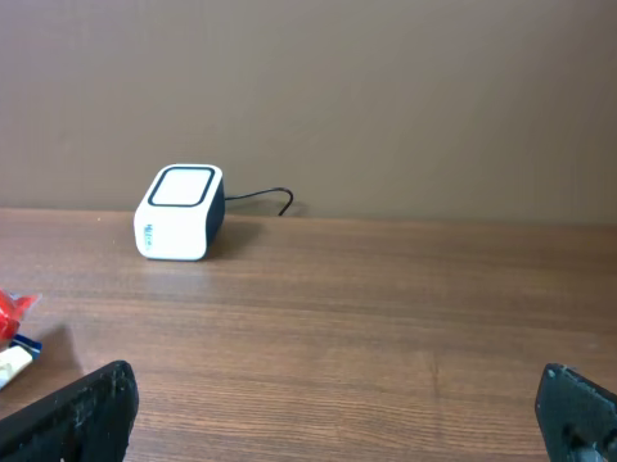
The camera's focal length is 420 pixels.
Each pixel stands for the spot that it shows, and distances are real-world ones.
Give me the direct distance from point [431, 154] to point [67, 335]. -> approx. 48.4 cm
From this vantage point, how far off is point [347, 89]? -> approx. 56.0 cm
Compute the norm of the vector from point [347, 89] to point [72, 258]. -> approx. 41.4 cm
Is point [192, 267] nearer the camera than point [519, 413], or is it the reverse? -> point [519, 413]
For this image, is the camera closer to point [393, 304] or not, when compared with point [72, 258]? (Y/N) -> Y
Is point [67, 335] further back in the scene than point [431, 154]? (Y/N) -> N
